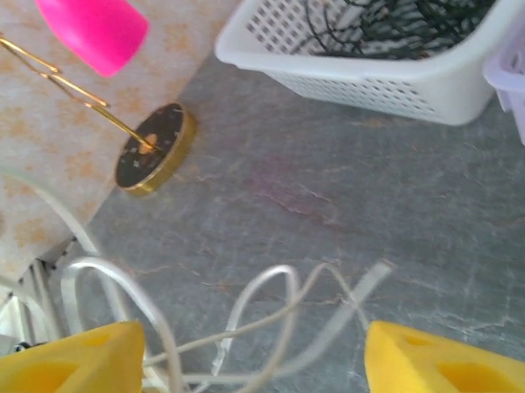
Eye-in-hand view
Would moving the gripper ahead by 21 cm leave its fingertips short of the lilac basket at (519, 86)? Return a boolean. Answer: false
If we want the gripper farther from the lilac basket at (519, 86), do we nudge it right or left? Answer: left
Across the image, toward the white basket at (274, 14), which way does the lilac basket at (519, 86) need to go? Left or right? Answer: left
Advancing 60 cm: do the gripper fingertips stop short of the white basket at (274, 14)? Return a boolean. Answer: false
To get to the white basket at (274, 14), what vertical direction in the photo does the lilac basket at (519, 86) need to move in? Answer: up
